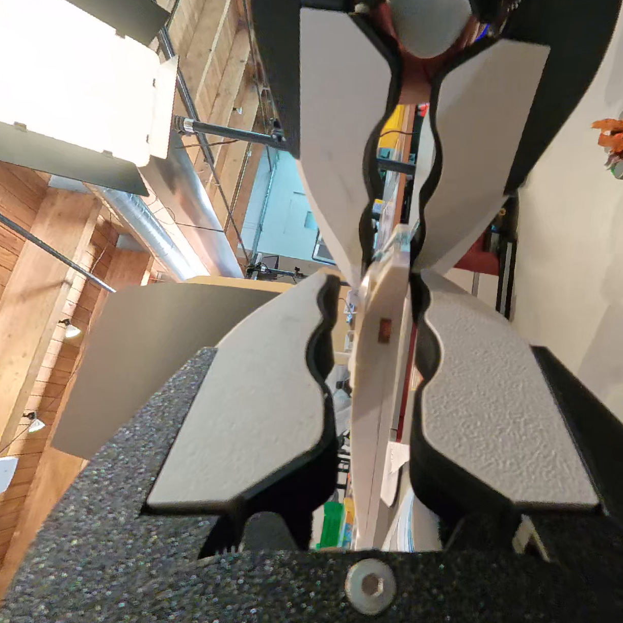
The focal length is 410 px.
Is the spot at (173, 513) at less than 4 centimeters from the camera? no
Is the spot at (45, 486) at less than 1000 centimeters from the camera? yes
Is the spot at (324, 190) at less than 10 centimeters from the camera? no
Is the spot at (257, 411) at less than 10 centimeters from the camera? yes
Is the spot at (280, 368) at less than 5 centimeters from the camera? no
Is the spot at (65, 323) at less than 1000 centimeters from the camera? yes
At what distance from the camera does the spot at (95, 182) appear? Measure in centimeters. 73.2 centimeters
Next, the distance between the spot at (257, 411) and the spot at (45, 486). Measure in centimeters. 522.0 centimeters
